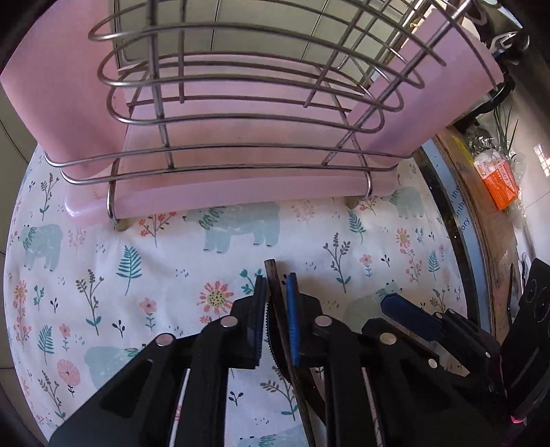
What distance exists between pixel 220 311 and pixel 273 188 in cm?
8.2

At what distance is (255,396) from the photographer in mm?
100

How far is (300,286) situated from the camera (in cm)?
14.0

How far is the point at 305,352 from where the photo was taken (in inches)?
2.66

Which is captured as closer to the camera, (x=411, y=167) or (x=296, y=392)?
(x=296, y=392)

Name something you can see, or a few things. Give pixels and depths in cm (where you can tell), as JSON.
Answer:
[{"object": "floral cloth", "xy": [144, 268], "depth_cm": 11.5}, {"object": "wire rack", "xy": [248, 113]}, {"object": "chopstick", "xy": [275, 292], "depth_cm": 12.6}]

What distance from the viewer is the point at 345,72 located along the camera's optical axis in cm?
82.2

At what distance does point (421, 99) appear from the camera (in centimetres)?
8.8

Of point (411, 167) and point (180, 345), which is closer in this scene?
point (180, 345)

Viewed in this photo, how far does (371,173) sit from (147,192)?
0.156 metres

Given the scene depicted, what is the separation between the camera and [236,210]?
146mm

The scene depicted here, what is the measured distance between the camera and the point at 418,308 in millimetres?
124

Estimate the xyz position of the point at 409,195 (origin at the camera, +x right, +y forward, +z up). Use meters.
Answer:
(0.155, 0.209, 0.036)

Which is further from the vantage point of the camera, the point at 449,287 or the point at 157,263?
the point at 449,287

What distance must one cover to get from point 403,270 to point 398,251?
1.9cm

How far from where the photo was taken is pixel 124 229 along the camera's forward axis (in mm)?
122

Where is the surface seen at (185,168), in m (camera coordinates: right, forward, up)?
(-0.050, 0.106, 0.032)

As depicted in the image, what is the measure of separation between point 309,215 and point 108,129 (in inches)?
5.80
